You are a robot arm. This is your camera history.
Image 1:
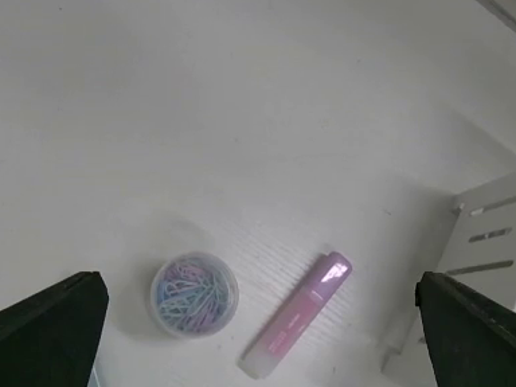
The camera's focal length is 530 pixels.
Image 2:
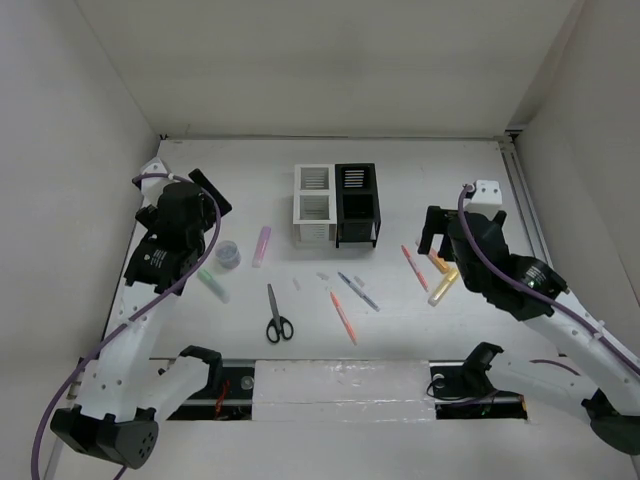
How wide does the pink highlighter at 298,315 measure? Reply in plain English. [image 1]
2.7 cm wide.
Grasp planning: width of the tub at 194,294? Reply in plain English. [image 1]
5.9 cm or so.
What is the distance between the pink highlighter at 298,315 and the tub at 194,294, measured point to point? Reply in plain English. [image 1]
My estimate is 9.6 cm.
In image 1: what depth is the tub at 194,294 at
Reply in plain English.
The tub at 194,294 sits about 36.0 cm away.
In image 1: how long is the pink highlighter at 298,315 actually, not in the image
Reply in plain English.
About 12.0 cm, I think.
